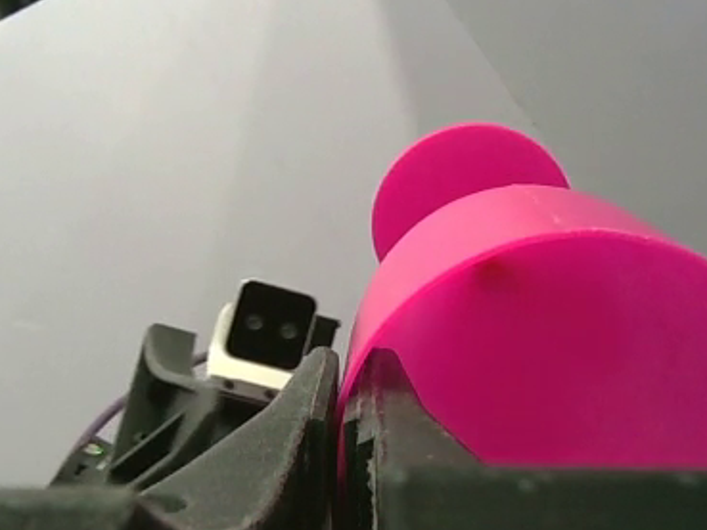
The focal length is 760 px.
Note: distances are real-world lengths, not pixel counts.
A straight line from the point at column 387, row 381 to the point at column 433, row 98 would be 833 mm long.
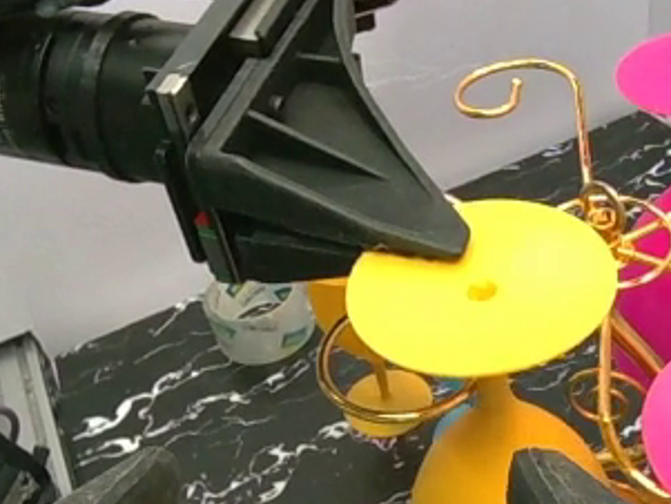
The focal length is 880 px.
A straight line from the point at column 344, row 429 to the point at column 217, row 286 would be 196 mm long.
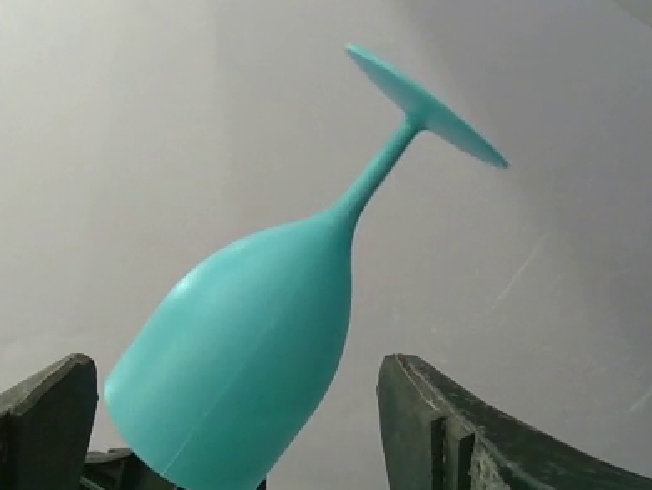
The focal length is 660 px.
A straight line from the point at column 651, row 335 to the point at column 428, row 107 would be 594 mm long.
